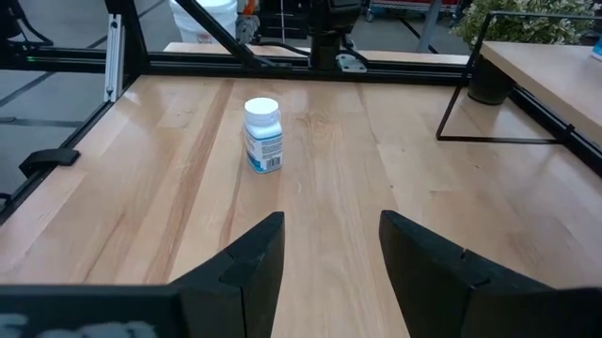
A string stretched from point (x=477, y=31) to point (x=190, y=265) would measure 54.1 cm.
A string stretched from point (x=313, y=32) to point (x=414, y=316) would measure 56.0 cm.
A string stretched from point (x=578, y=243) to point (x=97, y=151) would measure 58.9 cm.
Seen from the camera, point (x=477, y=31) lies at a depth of 49.0 cm.
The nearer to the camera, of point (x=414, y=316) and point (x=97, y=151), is point (x=414, y=316).
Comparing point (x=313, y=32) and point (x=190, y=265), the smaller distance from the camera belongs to point (x=190, y=265).
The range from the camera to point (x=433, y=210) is 35.4 cm.
